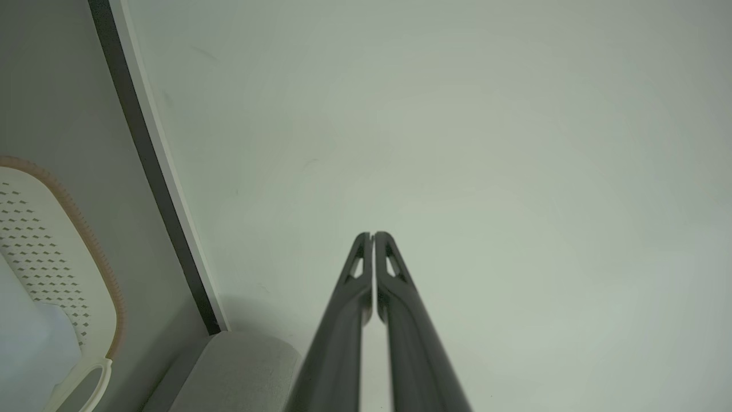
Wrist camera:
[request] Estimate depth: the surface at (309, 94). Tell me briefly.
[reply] 54.5 cm or so.
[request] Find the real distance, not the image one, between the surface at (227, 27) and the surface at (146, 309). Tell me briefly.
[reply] My estimate is 62.4 cm.
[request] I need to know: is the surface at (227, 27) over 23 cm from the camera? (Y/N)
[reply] Y
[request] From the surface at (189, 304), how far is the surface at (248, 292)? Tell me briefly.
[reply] Roughly 17.0 cm.
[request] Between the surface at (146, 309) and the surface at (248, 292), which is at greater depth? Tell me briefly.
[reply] The more distant is the surface at (248, 292).
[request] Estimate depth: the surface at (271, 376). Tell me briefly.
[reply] It's roughly 64.1 cm from the lens.
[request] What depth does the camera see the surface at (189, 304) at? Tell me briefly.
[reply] About 77.5 cm from the camera.
